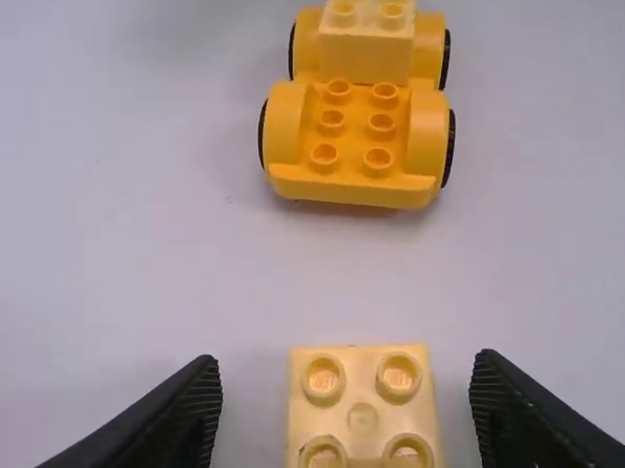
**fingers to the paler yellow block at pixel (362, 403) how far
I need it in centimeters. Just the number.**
1.1

